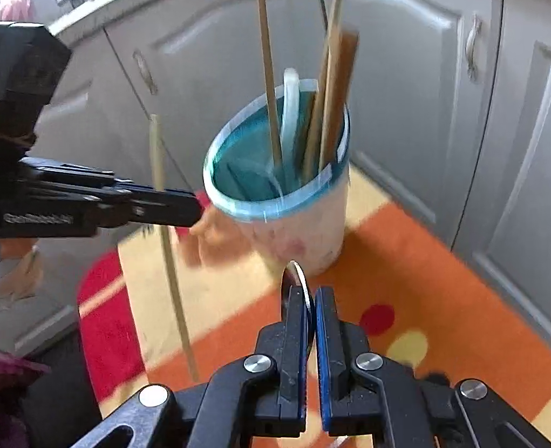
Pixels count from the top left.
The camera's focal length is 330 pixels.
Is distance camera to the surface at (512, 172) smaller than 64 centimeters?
Yes.

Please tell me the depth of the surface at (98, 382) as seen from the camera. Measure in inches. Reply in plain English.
The camera is separated from the surface at (98, 382) by 11.7 inches.

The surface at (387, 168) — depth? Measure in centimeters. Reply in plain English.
In this image, the depth of the surface at (387, 168) is roughly 84.8 centimeters.

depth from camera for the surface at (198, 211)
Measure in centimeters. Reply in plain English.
The estimated depth of the surface at (198, 211) from the camera is 19.6 centimeters.

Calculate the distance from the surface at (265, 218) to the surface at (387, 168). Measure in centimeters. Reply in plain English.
Going straight from the surface at (265, 218) to the surface at (387, 168) covers 70.3 centimeters.

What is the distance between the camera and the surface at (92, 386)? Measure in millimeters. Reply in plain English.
From where the picture was taken, the surface at (92, 386) is about 314 millimeters away.

